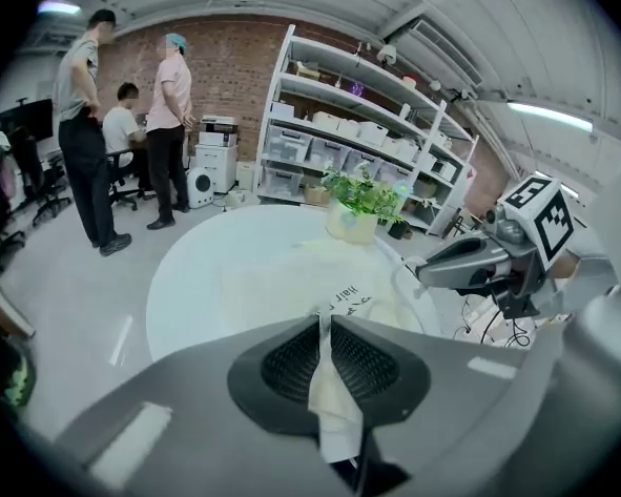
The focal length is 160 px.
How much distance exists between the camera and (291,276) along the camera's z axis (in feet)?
0.814

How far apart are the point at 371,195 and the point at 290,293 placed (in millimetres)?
256

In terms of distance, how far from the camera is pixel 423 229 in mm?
2530

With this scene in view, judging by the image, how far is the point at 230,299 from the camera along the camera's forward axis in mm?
192

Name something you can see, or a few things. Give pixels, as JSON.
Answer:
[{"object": "drawstring", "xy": [331, 396]}]

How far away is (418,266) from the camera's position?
0.179 meters

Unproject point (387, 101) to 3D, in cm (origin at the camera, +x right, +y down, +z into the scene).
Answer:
(104.4, -206.9, 154.9)

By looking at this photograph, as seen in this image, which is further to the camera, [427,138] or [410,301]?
[427,138]

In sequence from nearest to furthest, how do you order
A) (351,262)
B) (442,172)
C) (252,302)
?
(252,302) → (351,262) → (442,172)

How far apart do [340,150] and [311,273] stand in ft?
5.355

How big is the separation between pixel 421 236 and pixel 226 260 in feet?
9.527

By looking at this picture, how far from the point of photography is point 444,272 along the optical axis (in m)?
0.144

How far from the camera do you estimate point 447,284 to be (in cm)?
14.3

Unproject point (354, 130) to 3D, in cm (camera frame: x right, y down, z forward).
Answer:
(46.8, -129.5, 144.0)

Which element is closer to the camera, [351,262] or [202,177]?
[351,262]

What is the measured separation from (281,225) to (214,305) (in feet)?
0.736

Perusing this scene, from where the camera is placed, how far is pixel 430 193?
2115 millimetres

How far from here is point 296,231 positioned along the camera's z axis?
0.353m
